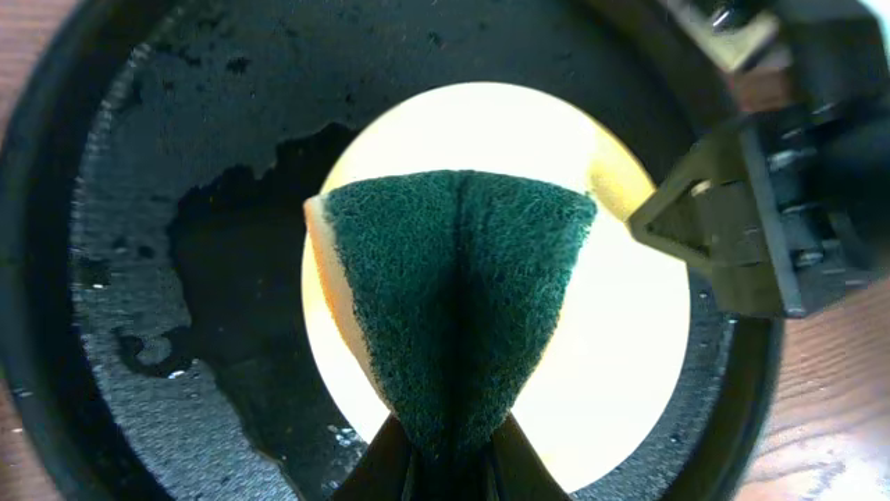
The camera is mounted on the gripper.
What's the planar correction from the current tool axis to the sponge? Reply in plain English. 0.1 cm right and 3.6 cm up to line up with the sponge.
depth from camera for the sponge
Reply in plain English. Somewhere near 8.4 cm.
